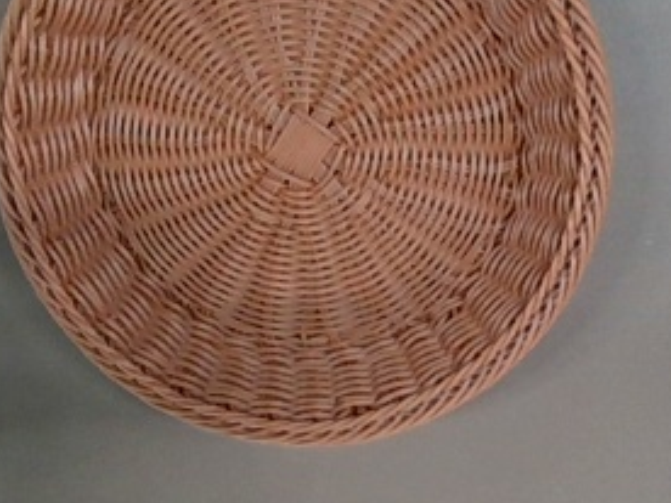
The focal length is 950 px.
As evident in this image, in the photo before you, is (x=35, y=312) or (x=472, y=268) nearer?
(x=472, y=268)

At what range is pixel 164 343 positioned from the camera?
496mm

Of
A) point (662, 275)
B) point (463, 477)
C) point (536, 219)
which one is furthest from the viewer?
point (463, 477)

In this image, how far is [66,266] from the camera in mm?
479

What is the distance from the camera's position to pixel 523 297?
0.46 meters

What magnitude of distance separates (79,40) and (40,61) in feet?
0.08

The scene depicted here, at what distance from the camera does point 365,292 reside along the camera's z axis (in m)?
0.50

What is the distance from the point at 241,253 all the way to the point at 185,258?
0.03m

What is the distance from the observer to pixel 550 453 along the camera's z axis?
0.53 meters

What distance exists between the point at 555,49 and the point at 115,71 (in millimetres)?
218

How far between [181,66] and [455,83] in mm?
137

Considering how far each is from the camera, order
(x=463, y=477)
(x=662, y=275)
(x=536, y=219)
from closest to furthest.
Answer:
(x=536, y=219) → (x=662, y=275) → (x=463, y=477)

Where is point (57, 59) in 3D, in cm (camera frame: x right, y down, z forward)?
(-13.4, -9.2, 47.0)

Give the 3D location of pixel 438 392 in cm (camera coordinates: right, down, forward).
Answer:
(5.2, 7.1, 46.8)

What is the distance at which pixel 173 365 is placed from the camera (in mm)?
492

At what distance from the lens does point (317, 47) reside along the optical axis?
18.70 inches

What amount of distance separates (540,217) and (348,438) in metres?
0.15

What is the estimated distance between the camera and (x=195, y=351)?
501 millimetres

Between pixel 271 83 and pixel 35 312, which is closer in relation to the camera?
pixel 271 83

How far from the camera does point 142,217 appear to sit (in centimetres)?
50.2

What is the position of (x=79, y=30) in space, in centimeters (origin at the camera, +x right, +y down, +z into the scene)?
(-12.4, -10.6, 47.1)

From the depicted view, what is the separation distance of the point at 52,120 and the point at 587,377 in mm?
313
